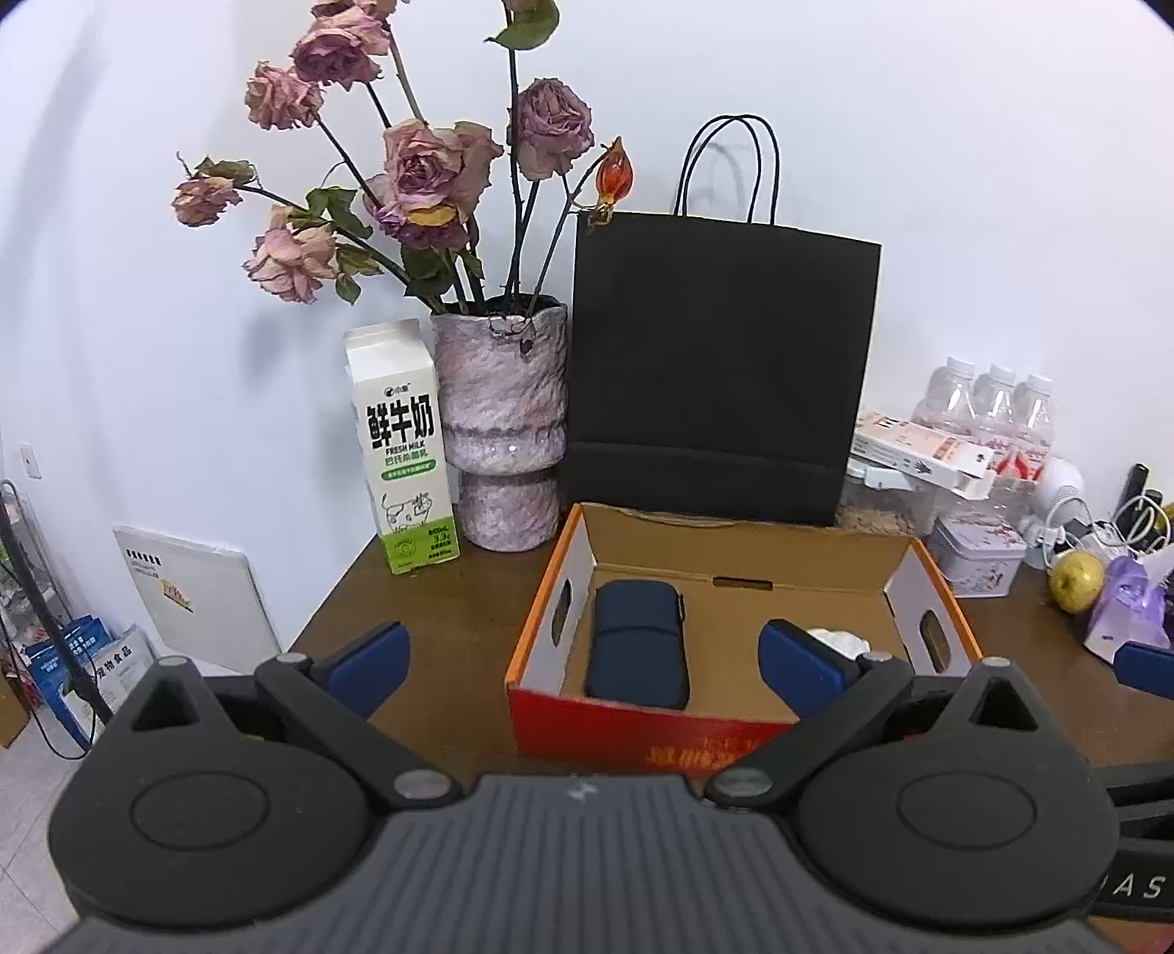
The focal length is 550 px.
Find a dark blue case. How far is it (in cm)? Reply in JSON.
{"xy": [637, 646], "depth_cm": 38.6}
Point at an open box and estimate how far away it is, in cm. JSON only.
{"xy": [932, 588], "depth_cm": 39.1}
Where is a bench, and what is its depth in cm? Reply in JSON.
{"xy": [456, 588], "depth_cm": 49.2}
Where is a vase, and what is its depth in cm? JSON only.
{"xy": [503, 426], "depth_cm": 46.5}
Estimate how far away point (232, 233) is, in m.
0.530
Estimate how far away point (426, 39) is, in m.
0.408
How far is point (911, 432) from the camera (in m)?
0.470
